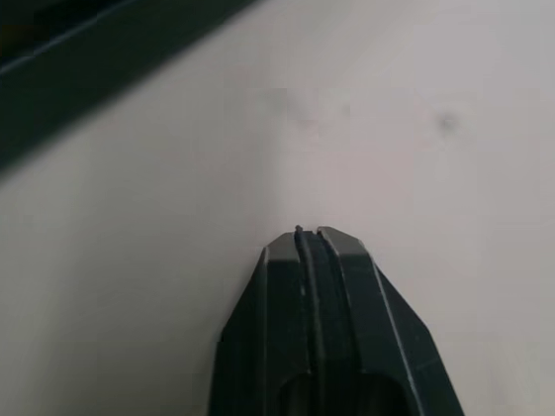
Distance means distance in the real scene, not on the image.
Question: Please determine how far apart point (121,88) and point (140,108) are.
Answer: roughly 0.8 cm

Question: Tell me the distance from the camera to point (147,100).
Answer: roughly 10.2 cm

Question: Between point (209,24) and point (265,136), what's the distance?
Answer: roughly 3.8 cm

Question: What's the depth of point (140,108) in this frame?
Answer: roughly 10.1 cm

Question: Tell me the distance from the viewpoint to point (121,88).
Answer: roughly 10.1 cm

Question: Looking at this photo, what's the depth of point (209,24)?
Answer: roughly 11.2 cm

